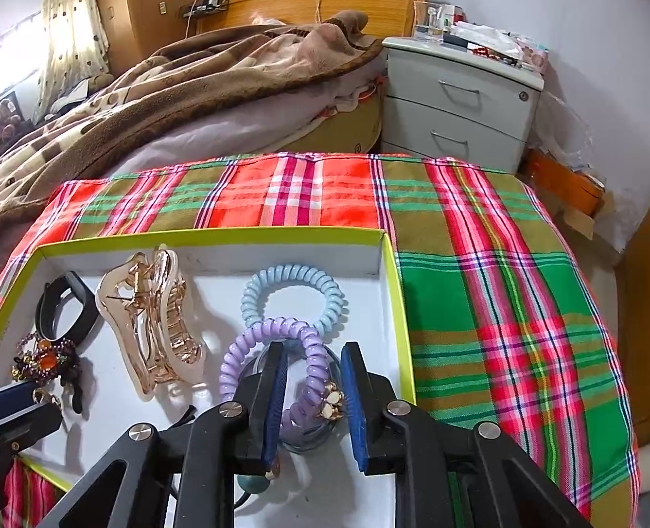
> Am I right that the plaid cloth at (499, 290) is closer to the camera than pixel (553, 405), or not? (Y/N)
N
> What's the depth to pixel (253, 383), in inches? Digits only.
4
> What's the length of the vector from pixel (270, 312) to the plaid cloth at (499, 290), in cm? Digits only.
14
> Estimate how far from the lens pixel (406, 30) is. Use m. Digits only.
0.79
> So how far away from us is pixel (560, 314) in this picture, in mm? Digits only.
149
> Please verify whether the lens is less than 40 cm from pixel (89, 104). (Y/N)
N
